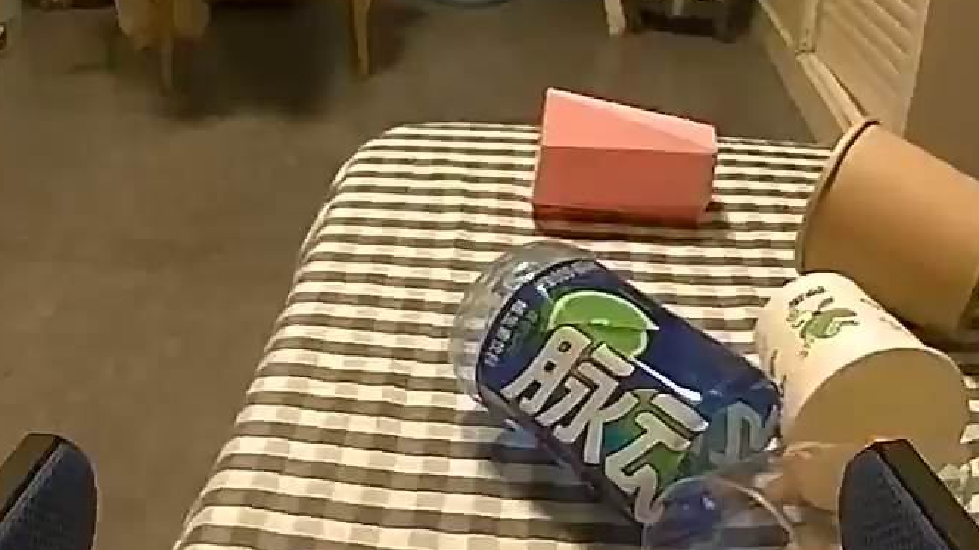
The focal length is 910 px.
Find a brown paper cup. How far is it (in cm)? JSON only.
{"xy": [897, 218], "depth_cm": 37.1}
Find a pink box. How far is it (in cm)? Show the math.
Location: (611, 158)
Opposite edges: (618, 215), (633, 107)
Apparent size = sqrt((633 - 618)**2 + (215 - 107)**2) = 109 px
Real size ~ 5.7 cm
Distance from the camera = focal length * real size / apparent size = 910 * 5.7 / 109 = 47.6 cm
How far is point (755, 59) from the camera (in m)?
2.239
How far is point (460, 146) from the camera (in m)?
0.570
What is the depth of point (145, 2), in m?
1.946
